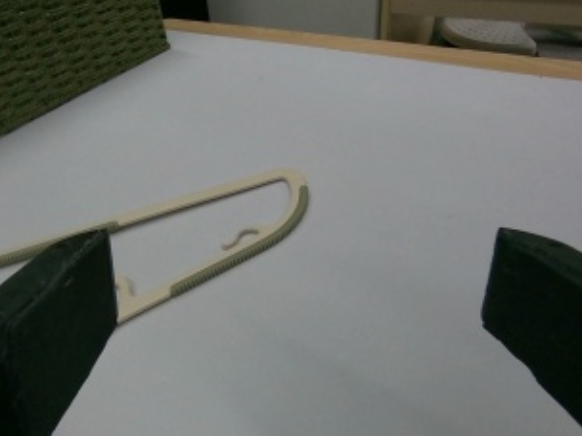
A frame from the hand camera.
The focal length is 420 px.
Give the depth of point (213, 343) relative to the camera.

20.9 centimetres

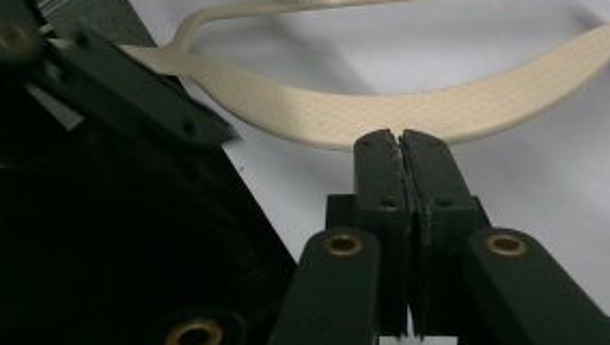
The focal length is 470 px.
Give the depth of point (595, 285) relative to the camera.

12.3 centimetres

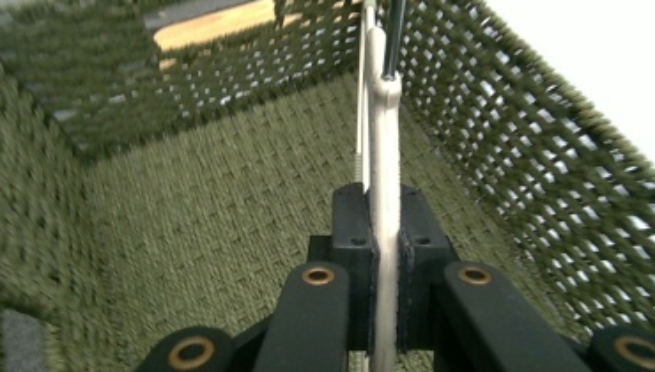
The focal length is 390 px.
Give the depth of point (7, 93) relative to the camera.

20.8 centimetres

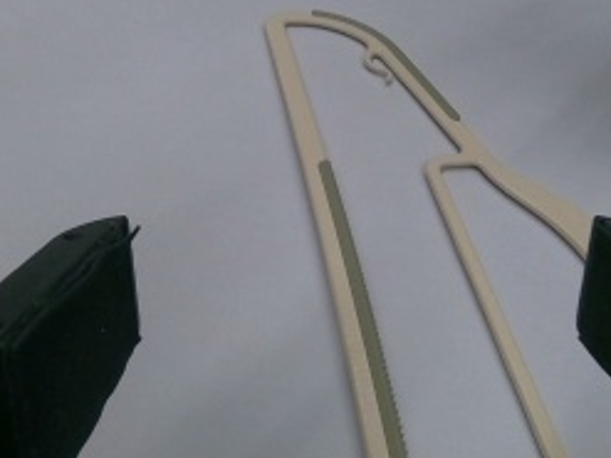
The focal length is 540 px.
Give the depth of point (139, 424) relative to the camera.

16.6 centimetres

